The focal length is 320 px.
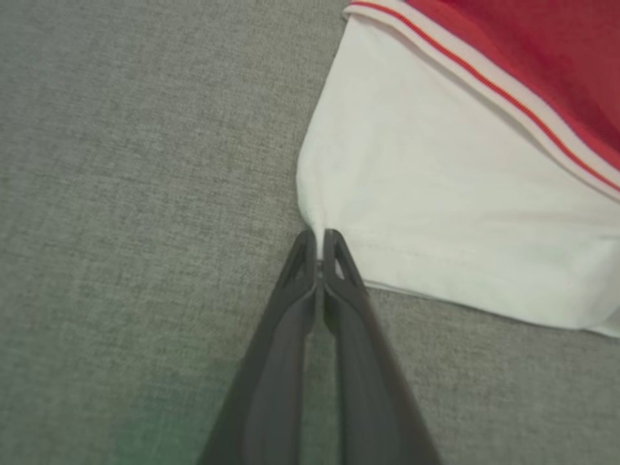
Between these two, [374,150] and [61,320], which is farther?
[374,150]

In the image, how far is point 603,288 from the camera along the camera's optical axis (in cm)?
10.8

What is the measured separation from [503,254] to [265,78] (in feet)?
0.350

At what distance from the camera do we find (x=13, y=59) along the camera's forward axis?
10.4 cm

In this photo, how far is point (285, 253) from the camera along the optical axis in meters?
0.095

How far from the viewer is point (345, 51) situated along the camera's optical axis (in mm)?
131

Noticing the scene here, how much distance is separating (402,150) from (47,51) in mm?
133

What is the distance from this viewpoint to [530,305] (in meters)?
0.105

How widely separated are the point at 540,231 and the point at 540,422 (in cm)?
6.2

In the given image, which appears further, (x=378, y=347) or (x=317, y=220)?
(x=317, y=220)

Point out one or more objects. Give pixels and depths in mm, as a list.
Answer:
- garment (479, 212): 111 mm

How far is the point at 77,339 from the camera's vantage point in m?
0.079

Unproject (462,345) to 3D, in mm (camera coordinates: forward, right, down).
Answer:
(96, 46, 34)

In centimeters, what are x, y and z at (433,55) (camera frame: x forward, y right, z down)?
(13.2, 5.3, -7.6)

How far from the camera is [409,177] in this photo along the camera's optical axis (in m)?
0.112

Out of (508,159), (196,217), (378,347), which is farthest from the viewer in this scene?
(508,159)

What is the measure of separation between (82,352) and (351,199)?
0.086 metres

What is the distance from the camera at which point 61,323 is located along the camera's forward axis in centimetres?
8.0
